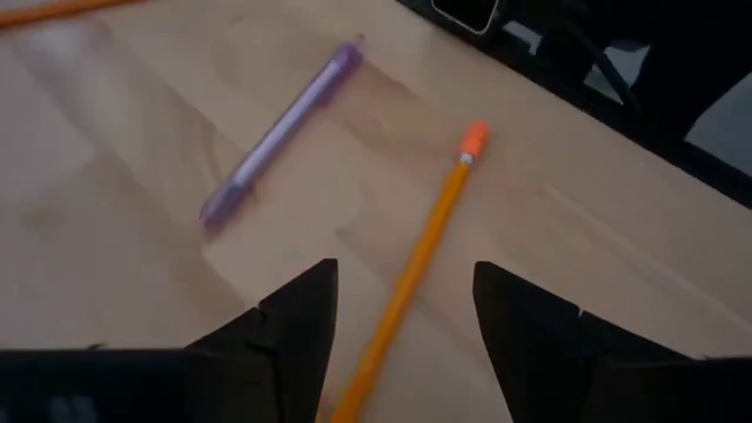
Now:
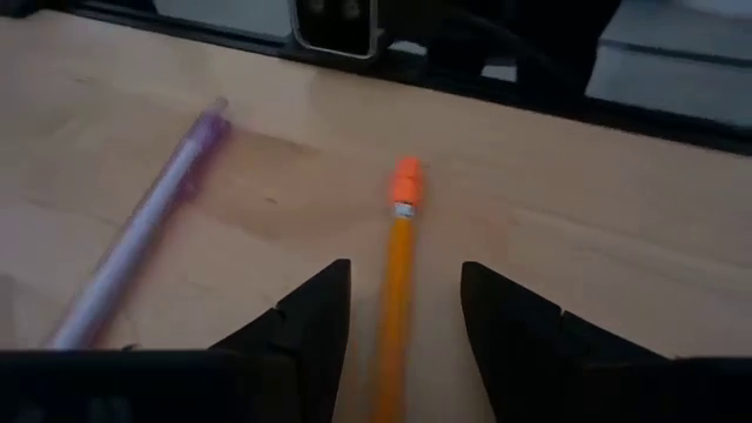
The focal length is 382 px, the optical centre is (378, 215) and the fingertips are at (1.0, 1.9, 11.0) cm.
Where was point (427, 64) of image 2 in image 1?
[531, 53]
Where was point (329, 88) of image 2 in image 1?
[441, 48]
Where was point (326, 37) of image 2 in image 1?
[451, 3]
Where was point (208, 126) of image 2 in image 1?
[347, 54]
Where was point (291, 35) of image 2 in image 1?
out of view
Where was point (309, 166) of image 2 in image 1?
[409, 105]
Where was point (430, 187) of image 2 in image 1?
[491, 150]
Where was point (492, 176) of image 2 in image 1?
[542, 159]
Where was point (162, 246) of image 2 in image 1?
[301, 135]
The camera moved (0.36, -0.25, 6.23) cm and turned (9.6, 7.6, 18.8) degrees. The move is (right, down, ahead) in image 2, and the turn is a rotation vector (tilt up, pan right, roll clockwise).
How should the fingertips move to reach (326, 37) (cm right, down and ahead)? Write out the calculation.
In image 1: (451, 3)
Lens distortion: small
With the camera's turn undone = (451, 3) rotated by (-9.6, -7.6, -18.8) degrees = (341, 77)
Disparity in y = 77 − 37 = 40 px
Pixels from centre = 77 − 215 = -138 px
Depth = (focal length × move down − pixels from centre × move ahead) ÷ disparity = (382 × (-0.25) − (-138) × 6.23) ÷ 40 = (-95.5 − (-859.74)) ÷ 40 = 764.24 ÷ 40 = 19.1 cm
Right of the camera = (x − centre x) × depth ÷ focal length = (326 − 378) × 19.1 ÷ 382 = -2.6 cm
Down from the camera = (y − centre y) × depth ÷ focal length = (37 − 215) × 19.1 ÷ 382 = -8.9 cm
Offset = (right, down, depth) − fingertips = (-2.6, -8.9, 19.1) − (1.0, 1.9, 11.0) = (-3.6, -10.8, 8.1) cm
Would the fingertips close on that exact spot? no
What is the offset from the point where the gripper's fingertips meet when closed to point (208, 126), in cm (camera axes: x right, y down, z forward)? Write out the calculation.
In image 1: (347, 54)
Lens distortion: small
With the camera's turn undone = (347, 54) rotated by (-9.6, -7.6, -18.8) degrees = (260, 147)
Disparity in x = 260 − 208 = 52 px
Pixels from centre = 260 − 378 = -118 px
Depth = (focal length × move right − pixels from centre × move ahead) ÷ disparity = (382 × 0.36 − (-118) × 6.23) ÷ 52 = (137.52 − (-735.14)) ÷ 52 = 872.66 ÷ 52 = 16.8 cm
Right of the camera = (x − centre x) × depth ÷ focal length = (208 − 378) × 16.8 ÷ 382 = -7.5 cm
Down from the camera = (y − centre y) × depth ÷ focal length = (126 − 215) × 16.8 ÷ 382 = -3.9 cm
Offset = (right, down, depth) − fingertips = (-7.5, -3.9, 16.8) − (1.0, 1.9, 11.0) = (-8.5, -5.8, 5.8) cm
Would the fingertips close on that exact spot? no
